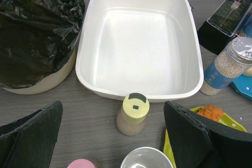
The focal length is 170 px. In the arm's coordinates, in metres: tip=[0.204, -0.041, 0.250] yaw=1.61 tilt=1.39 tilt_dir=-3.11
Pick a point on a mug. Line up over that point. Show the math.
Mug: pixel (146, 164)
Going straight down, the gripper lands at: (112, 149)
Error right in the picture ≈ 0.064 m
Error up in the picture ≈ -0.031 m
Picture right, in the arm's axes = (cos(yaw), sin(yaw)) = (cos(1.61), sin(1.61)) = (-0.039, 0.999)
Picture up, in the arm's axes = (-sin(yaw), cos(yaw)) = (-0.999, -0.039)
Move = error right × picture right + error up × picture up = 0.064 × (-0.039, 0.999) + (-0.031) × (-0.999, -0.039) = (0.028, 0.065) m
New position = tip + move = (0.204, -0.041) + (0.028, 0.065) = (0.232, 0.024) m
Distance to move = √(0.028² + 0.065²) = 0.071 m
Already lined up (within 0.02 m)? 0.071 ≥ 0.02, so no
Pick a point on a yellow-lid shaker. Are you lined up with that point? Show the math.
Yellow-lid shaker: pixel (133, 114)
Going straight down, the gripper lands at: (112, 149)
Error right in the picture ≈ 0.033 m
Error up in the picture ≈ 0.039 m
Picture right, in the arm's axes = (cos(yaw), sin(yaw)) = (cos(1.61), sin(1.61)) = (-0.039, 0.999)
Picture up, in the arm's axes = (-sin(yaw), cos(yaw)) = (-0.999, -0.039)
Move = error right × picture right + error up × picture up = 0.033 × (-0.039, 0.999) + 0.039 × (-0.999, -0.039) = (-0.040, 0.031) m
New position = tip + move = (0.204, -0.041) + (-0.040, 0.031) = (0.164, -0.010) m
Distance to move = √((-0.040)² + 0.031²) = 0.051 m
Lined up (within 0.02 m)? 0.051 ≥ 0.02, so no
